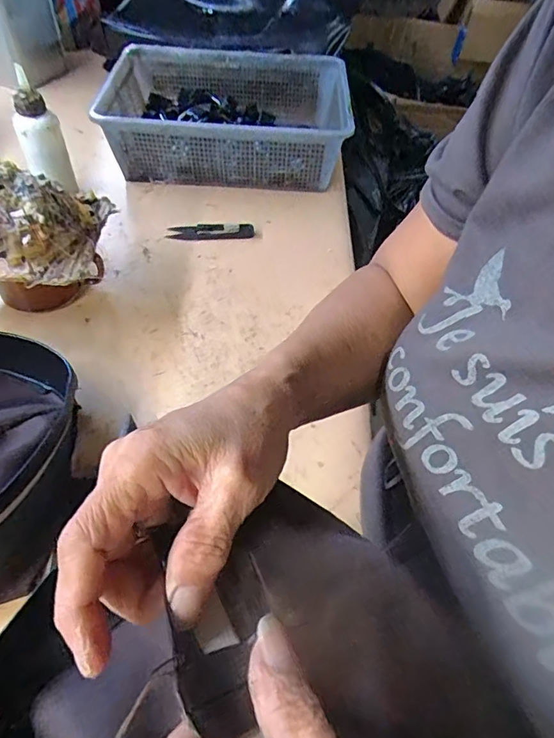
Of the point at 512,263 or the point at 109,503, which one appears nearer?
the point at 109,503

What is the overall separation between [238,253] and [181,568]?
0.425 metres

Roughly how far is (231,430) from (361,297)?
0.495 feet

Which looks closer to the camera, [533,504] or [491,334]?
[533,504]

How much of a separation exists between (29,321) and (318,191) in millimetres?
376

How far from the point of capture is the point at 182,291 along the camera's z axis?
50.7 cm

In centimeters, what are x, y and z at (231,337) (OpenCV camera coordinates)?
(-4.4, -3.0, 46.4)

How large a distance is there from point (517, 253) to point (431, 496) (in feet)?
0.391

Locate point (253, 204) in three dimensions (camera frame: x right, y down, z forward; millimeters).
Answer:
(-30, -205, 603)

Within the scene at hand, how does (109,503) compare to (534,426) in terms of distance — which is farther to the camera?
(534,426)

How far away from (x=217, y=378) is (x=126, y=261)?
19.3cm

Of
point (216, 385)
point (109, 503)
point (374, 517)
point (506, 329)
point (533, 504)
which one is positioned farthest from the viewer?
point (216, 385)

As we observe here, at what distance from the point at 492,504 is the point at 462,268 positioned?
0.384 ft

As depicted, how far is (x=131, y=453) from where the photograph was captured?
0.171 meters

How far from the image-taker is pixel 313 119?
723mm

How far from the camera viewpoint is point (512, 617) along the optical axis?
188 mm

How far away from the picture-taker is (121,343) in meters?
0.455

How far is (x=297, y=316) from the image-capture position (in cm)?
48.6

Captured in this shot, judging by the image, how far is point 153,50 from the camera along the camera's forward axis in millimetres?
692

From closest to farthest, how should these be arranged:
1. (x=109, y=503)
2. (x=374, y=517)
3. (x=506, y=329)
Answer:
(x=109, y=503) → (x=506, y=329) → (x=374, y=517)

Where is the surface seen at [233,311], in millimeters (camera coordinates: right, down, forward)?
(-44, -58, 485)

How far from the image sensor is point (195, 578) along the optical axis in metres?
0.167

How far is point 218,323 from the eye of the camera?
1.559 feet
